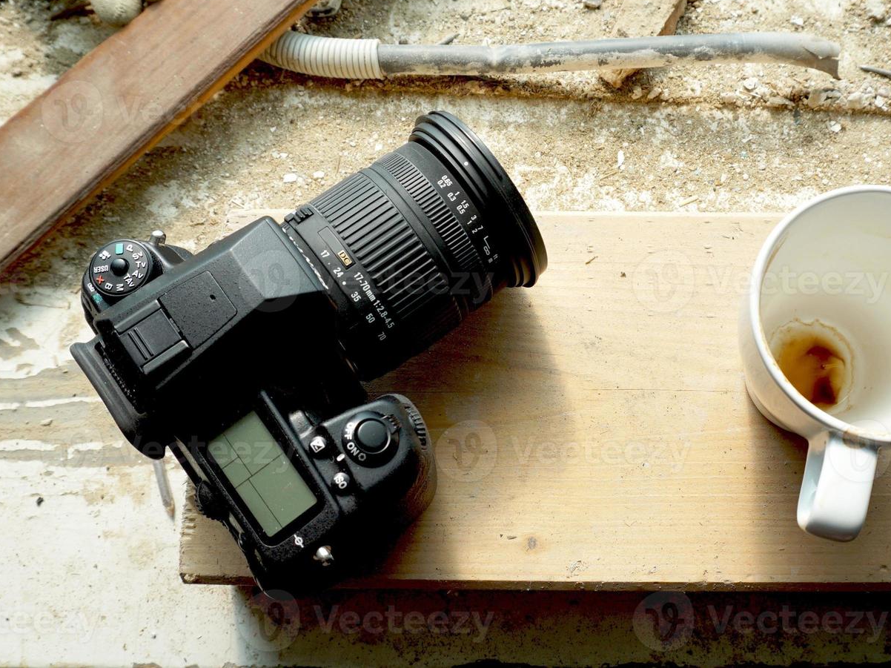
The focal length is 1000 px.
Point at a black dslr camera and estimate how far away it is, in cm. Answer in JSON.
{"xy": [308, 348], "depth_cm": 38.3}
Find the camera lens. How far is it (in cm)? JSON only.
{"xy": [416, 242], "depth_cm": 39.6}
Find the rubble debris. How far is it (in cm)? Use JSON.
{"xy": [650, 4], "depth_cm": 57.6}
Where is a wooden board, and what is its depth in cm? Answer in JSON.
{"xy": [691, 456], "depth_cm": 42.2}
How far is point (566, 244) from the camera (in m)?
0.450
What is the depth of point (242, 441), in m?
0.366
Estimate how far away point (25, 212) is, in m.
0.529
